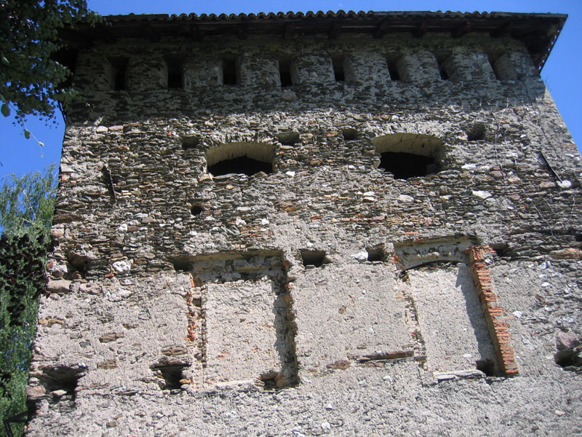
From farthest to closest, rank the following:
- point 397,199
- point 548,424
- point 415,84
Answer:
point 415,84, point 397,199, point 548,424

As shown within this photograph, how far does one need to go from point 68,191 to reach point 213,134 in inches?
89.0

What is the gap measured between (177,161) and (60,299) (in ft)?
8.49

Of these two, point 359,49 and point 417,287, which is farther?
point 359,49

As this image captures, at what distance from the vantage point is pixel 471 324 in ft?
23.3

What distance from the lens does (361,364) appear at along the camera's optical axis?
6621 mm

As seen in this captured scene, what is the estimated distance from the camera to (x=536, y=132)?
29.7 feet

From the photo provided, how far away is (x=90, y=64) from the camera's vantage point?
9398 millimetres

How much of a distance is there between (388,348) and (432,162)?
11.9 ft

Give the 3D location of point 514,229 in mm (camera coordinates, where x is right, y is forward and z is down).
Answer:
(3115, 7863, 157)

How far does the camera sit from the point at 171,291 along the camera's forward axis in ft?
23.3

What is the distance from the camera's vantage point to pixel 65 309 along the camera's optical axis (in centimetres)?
690

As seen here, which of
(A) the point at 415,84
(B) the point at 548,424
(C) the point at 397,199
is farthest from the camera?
(A) the point at 415,84

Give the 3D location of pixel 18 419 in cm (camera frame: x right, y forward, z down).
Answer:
(-314, 652, 232)

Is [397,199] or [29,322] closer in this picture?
[397,199]

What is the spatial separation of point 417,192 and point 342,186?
1078mm

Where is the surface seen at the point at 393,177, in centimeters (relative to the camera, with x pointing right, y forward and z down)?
(151, 835, -61)

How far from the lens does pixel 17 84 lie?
6.98 meters

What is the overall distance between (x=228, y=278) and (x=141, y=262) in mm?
1149

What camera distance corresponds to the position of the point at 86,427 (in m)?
6.14

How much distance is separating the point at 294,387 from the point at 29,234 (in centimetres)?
787

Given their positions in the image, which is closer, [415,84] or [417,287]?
[417,287]

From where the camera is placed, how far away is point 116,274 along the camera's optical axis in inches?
284
